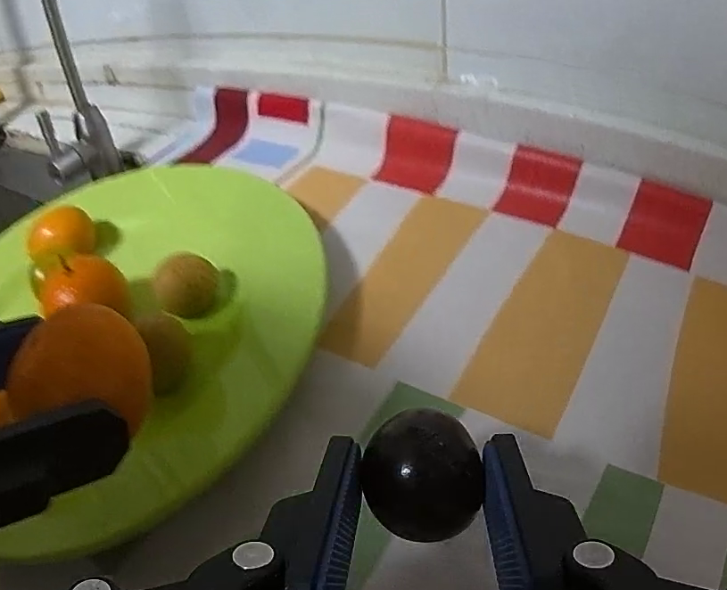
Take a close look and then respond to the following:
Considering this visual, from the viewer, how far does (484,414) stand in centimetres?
18.0

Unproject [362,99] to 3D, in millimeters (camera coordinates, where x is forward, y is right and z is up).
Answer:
(300, -2, 111)

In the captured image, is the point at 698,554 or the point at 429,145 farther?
the point at 429,145

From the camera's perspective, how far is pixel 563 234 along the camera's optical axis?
0.243 m

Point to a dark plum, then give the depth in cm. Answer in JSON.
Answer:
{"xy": [423, 476], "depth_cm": 10.6}

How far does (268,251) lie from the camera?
0.764ft

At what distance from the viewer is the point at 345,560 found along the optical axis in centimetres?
9.2

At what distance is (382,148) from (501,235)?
0.092m

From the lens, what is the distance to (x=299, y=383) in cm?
19.8

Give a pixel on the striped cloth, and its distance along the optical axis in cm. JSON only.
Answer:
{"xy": [726, 351], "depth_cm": 18.2}

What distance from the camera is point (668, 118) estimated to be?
224 millimetres

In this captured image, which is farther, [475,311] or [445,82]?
[445,82]

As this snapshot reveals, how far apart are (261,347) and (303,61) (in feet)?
0.674

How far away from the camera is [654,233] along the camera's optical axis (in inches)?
9.08

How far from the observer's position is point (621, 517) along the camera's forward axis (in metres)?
0.145

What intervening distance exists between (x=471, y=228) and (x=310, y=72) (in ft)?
0.474

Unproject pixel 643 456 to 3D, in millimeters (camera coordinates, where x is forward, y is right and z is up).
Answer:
(158, 91, -53)

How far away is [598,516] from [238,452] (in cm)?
11.1

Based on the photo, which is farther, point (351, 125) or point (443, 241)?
point (351, 125)
